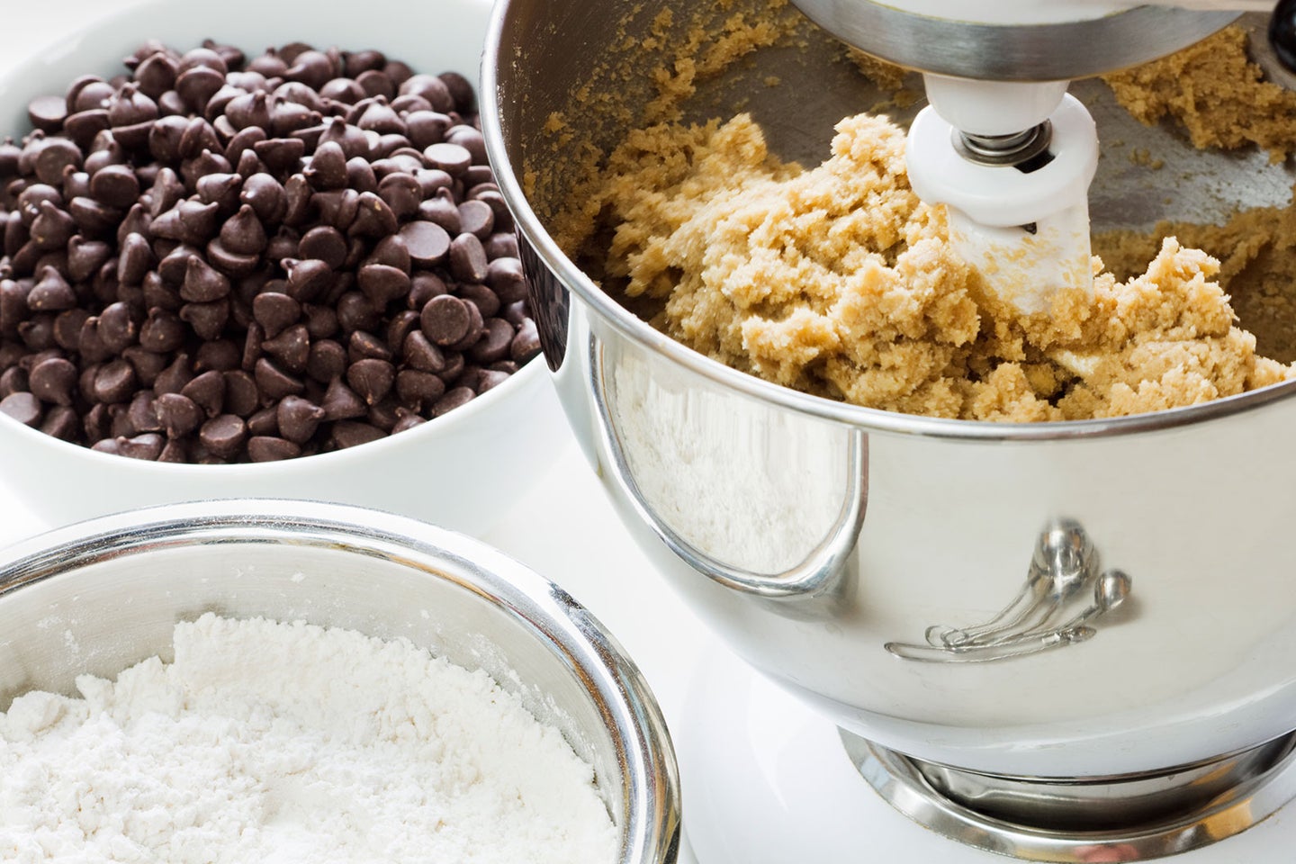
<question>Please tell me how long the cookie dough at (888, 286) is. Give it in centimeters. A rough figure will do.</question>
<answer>17</answer>
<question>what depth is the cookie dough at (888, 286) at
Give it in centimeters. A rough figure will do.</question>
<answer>51</answer>
